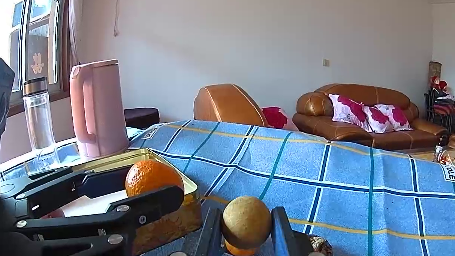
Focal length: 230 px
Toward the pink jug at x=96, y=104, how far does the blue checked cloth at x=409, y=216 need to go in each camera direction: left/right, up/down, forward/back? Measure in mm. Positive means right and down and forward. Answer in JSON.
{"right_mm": -543, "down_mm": -191, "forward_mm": 176}
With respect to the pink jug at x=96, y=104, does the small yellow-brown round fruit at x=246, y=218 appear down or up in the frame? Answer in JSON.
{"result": "down"}
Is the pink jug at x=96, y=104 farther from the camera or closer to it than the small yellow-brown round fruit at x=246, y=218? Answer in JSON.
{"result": "farther"}
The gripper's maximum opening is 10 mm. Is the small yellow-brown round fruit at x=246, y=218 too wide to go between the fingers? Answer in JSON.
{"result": true}
